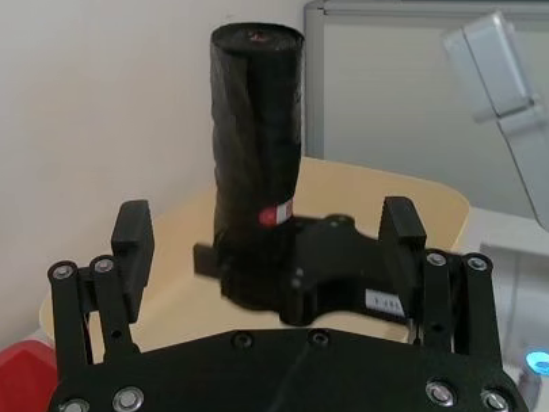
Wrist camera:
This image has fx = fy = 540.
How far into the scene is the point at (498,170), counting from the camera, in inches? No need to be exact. 28 inches
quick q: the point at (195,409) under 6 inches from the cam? yes
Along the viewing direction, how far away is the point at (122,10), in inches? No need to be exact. 18 inches
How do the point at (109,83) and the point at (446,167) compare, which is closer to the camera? the point at (109,83)
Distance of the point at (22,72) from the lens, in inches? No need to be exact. 16 inches
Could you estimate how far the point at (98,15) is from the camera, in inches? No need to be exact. 17 inches
